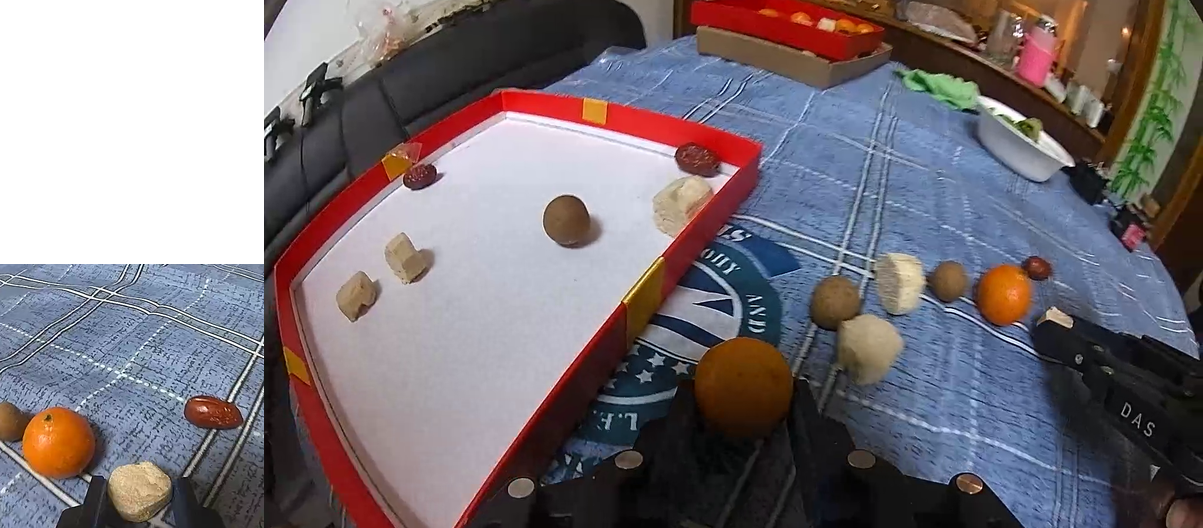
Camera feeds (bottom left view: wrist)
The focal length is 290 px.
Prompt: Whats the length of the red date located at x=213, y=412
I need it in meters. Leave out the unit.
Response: 0.032

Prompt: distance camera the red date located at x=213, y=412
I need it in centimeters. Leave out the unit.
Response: 14.6

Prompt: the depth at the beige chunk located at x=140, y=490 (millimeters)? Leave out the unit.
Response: 115

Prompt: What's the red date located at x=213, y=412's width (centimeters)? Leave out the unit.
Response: 1.7

